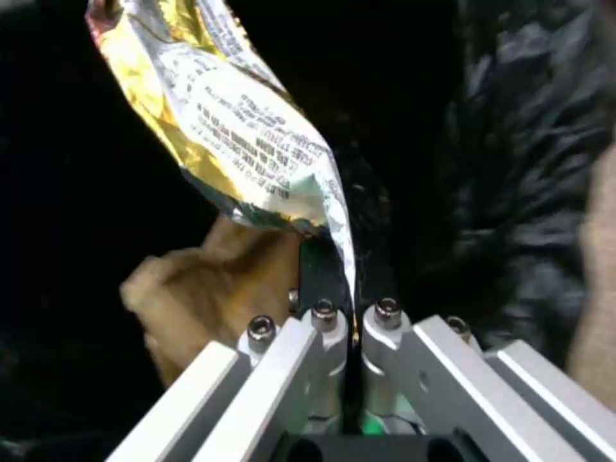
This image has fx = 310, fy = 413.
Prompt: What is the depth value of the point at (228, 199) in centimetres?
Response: 11.9 cm.

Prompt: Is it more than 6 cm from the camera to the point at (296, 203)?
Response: Yes.

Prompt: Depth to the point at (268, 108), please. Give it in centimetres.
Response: 12.2 cm.

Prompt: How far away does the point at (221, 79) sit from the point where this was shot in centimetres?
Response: 12.9 cm.

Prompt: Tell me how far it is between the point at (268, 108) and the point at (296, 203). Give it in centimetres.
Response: 3.0 cm.

